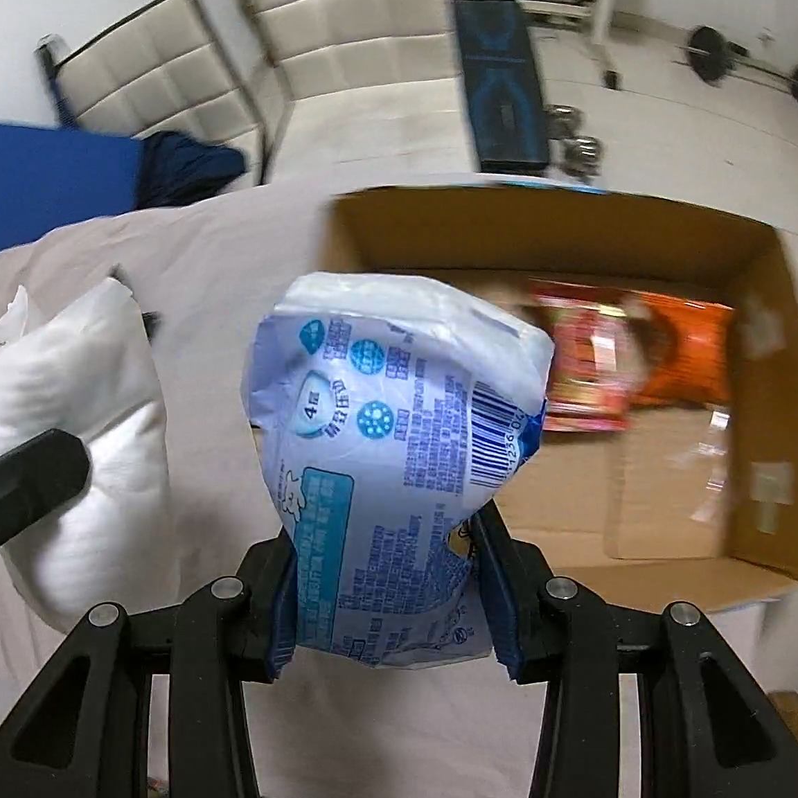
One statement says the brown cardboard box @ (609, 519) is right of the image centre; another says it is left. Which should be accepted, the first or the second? the first
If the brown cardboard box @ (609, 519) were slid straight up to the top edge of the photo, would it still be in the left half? no
